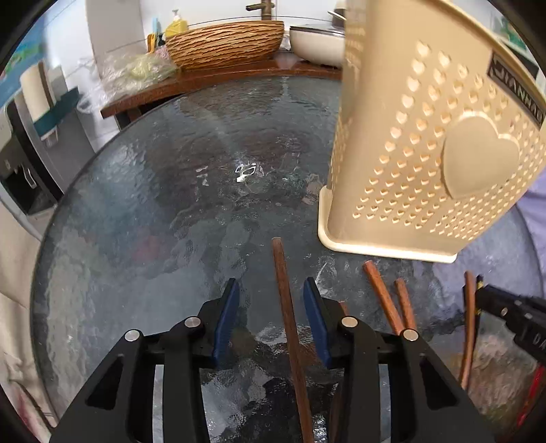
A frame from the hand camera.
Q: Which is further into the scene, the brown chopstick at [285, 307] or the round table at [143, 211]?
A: round table
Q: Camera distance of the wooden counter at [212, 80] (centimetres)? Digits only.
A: 42.3
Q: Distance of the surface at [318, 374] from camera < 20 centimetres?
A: yes
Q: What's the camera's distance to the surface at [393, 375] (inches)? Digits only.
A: 2.1
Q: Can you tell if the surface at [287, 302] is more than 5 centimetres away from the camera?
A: yes
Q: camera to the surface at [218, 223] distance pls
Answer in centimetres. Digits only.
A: 15.8
